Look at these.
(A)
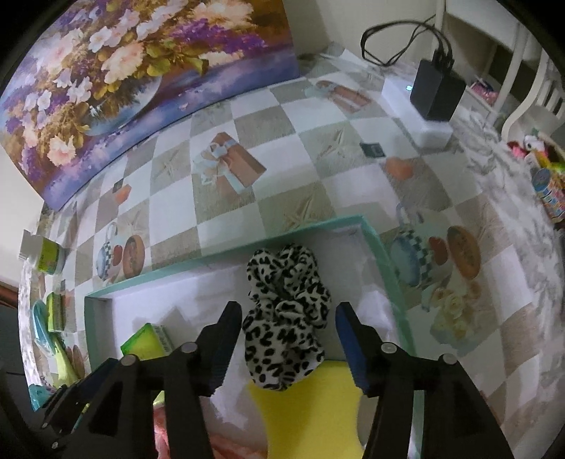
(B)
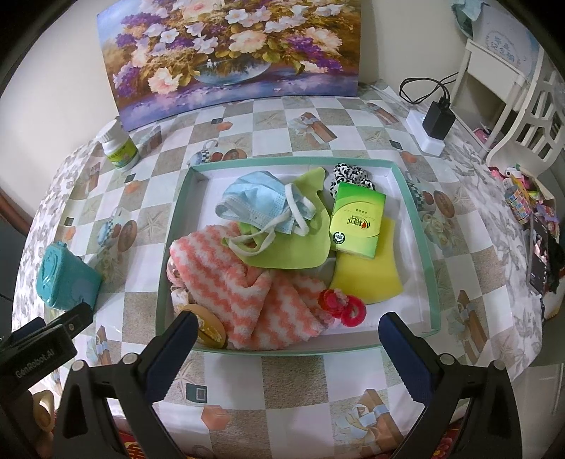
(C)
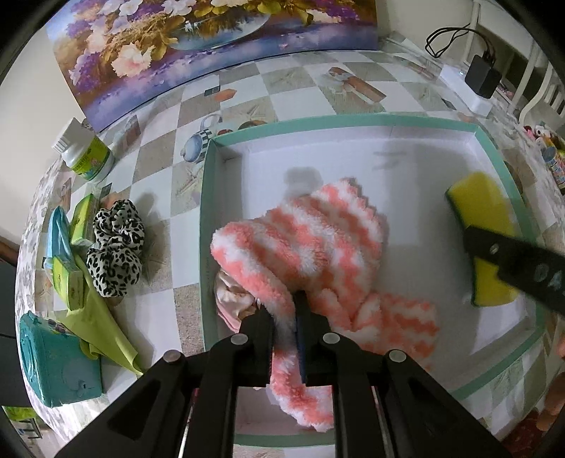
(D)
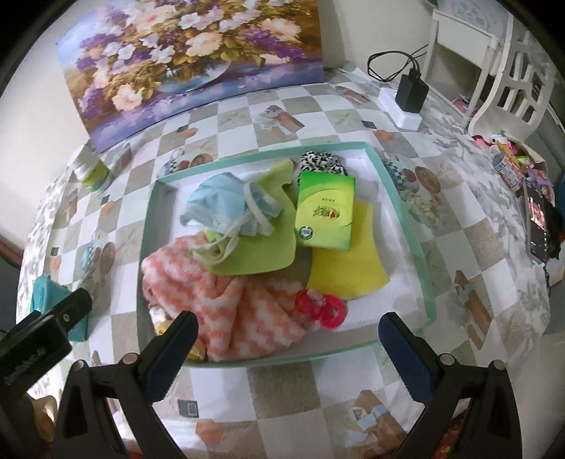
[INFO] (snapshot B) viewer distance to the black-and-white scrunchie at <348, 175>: 26.0 centimeters
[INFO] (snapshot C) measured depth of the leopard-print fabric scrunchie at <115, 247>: 14.7 centimeters
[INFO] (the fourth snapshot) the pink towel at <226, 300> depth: 16.7 centimeters
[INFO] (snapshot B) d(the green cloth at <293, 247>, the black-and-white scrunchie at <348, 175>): 13.4 centimeters
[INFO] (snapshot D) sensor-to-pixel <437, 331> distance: 18.3 centimeters
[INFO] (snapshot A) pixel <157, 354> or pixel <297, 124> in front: pixel <157, 354>
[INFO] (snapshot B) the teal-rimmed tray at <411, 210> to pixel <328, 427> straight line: 26.8 centimeters
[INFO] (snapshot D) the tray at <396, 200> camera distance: 21.7 centimeters
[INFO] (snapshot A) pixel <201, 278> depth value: 17.6 centimeters
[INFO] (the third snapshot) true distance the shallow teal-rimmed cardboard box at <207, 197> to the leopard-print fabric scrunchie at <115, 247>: 9.6 centimeters
